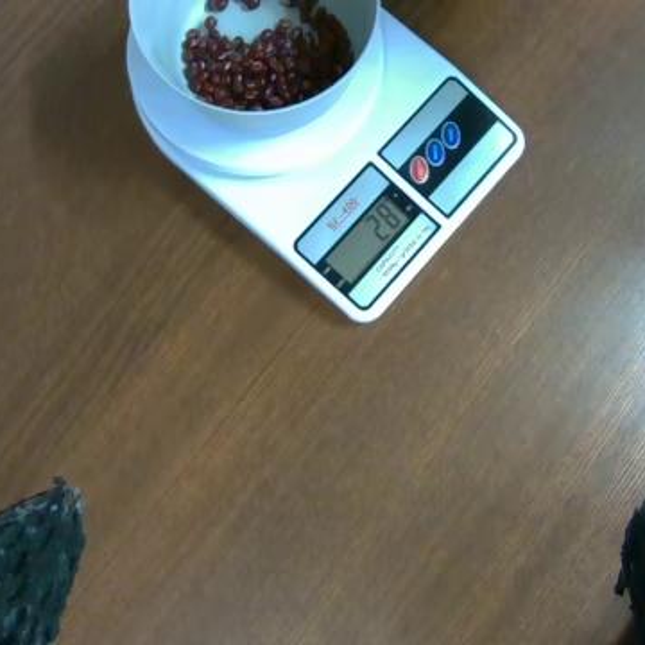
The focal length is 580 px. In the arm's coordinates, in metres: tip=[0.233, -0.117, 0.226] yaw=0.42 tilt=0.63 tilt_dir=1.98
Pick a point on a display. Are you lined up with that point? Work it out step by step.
Display: pixel (380, 226)
Spot straight below the gripper: (354, 456)
Error right in the image ≈ 0.013 m
Error up in the image ≈ 0.129 m
Image right, in the arm's axes = (cos(yaw), sin(yaw)) = (cos(0.42), sin(0.42)) = (0.913, 0.408)
Image up, in the arm's axes = (-sin(yaw), cos(yaw)) = (-0.408, 0.913)
Move = error right × image right + error up × image up = 0.013 × (0.913, 0.408) + 0.129 × (-0.408, 0.913) = (-0.041, 0.123) m
Goal = tip + move = (0.233, -0.117) + (-0.041, 0.123) = (0.192, 0.006) m
Distance to move = √((-0.041)² + 0.123²) = 0.130 m
Lined up (within 0.02 m)? 0.130 ≥ 0.02, so no
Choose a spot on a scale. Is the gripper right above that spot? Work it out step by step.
Scale: pixel (355, 189)
Spot straight below the gripper: (354, 456)
Error right in the image ≈ -0.002 m
Error up in the image ≈ 0.150 m
Image right, in the arm's axes = (cos(yaw), sin(yaw)) = (cos(0.42), sin(0.42)) = (0.913, 0.408)
Image up, in the arm's axes = (-sin(yaw), cos(yaw)) = (-0.408, 0.913)
Move = error right × image right + error up × image up = -0.002 × (0.913, 0.408) + 0.150 × (-0.408, 0.913) = (-0.063, 0.136) m
Goal = tip + move = (0.233, -0.117) + (-0.063, 0.136) = (0.170, 0.019) m
Distance to move = √((-0.063)² + 0.136²) = 0.150 m
Lined up (within 0.02 m)? 0.150 ≥ 0.02, so no
